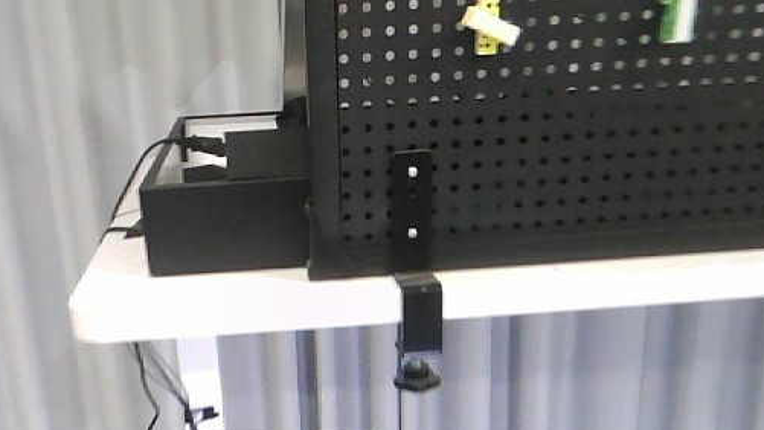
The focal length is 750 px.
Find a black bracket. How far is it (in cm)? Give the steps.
Location: (421, 330)
Opposite edges: (413, 151), (420, 389)
Size in pixels = √((420 − 413)² + (389 − 151)²) = 238 px
Physical size ≈ 18.2 cm
Distance from the camera = focal length × physical size / size in pixels = 750 × 18.2 / 238 = 57.4 cm
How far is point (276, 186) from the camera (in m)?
0.579
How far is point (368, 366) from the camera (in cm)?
136.7
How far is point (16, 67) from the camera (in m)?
1.222
